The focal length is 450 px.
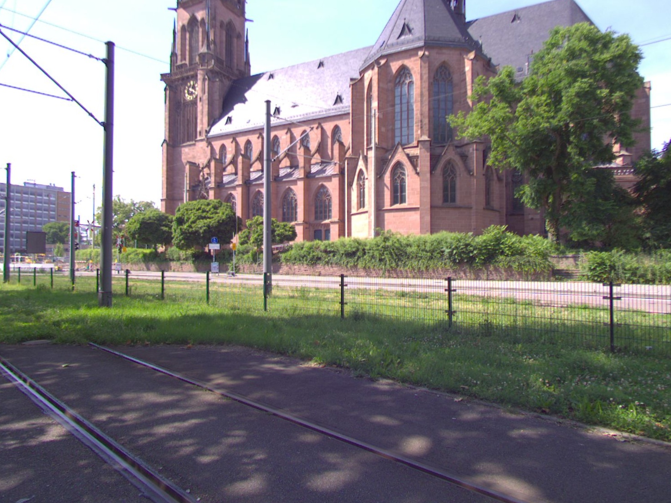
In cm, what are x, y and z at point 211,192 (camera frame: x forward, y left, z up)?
(6422, 1781, 820)

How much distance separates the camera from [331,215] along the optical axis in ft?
187

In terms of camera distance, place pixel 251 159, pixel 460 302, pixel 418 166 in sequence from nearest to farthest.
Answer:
pixel 460 302 < pixel 418 166 < pixel 251 159

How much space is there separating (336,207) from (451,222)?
58.6 ft

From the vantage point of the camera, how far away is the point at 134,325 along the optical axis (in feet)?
30.0

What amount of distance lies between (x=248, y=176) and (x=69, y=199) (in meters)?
35.1

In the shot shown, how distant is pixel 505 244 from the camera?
1177 inches

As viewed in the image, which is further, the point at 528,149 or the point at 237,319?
the point at 528,149

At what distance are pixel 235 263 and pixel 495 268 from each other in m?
26.3

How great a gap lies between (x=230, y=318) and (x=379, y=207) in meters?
32.3

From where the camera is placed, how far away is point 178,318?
34.6 ft

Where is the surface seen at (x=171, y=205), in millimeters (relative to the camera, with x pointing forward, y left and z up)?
(76564, 28260, 7703)

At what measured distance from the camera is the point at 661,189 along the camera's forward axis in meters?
33.0

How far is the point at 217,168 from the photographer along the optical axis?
65.1 meters

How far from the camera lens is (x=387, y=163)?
41.8 meters

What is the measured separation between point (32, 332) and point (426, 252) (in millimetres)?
27421

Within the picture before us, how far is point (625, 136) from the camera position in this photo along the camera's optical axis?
29.4 meters

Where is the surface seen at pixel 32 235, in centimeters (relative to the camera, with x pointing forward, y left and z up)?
(6252, 4303, 216)

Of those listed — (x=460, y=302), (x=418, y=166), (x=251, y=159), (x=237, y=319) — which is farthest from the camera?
(x=251, y=159)

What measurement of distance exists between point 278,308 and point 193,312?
249cm

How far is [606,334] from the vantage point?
8.36m
